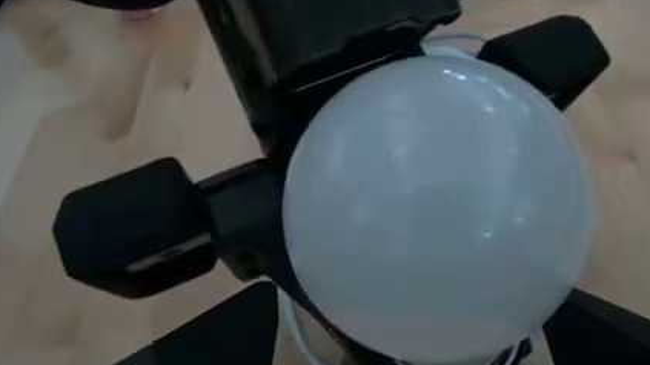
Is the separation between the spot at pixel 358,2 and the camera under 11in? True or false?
True.
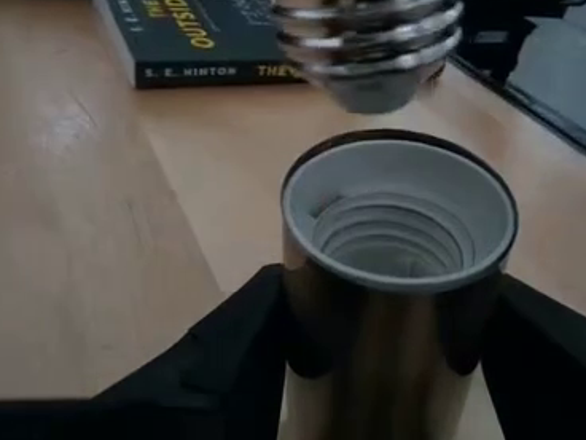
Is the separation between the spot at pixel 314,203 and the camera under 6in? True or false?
True.
